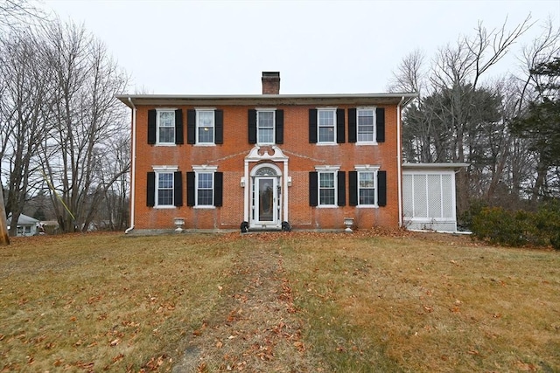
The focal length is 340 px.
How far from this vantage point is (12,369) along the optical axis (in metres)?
3.65

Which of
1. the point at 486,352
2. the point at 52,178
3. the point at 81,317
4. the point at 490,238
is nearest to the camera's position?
the point at 486,352

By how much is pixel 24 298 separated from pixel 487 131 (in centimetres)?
2814

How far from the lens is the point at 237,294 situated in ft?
18.5

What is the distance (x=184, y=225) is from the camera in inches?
551

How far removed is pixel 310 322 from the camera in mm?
4531

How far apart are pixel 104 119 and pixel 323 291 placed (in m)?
20.8

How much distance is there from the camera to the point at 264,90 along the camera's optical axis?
1542 cm

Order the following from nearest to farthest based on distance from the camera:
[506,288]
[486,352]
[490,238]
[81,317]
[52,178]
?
[486,352]
[81,317]
[506,288]
[490,238]
[52,178]

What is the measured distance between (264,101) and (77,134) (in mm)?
13429

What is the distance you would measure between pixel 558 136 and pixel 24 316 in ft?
69.4

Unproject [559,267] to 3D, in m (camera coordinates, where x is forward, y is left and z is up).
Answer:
(7.49, -6.21, -1.81)

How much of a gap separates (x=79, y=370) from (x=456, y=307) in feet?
16.5

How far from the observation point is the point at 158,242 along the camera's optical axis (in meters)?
11.4

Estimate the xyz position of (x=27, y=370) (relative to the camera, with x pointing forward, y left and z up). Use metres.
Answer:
(3.62, 2.71, -1.98)

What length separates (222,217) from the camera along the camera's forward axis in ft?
46.2

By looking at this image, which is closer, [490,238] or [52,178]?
[490,238]

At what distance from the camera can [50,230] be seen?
2389 centimetres

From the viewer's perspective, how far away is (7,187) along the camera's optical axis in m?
19.7

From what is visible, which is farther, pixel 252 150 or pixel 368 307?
pixel 252 150

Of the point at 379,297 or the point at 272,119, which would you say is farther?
the point at 272,119

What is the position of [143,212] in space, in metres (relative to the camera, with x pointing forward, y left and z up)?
(14.08, 5.72, -1.10)

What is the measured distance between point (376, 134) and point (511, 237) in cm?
610
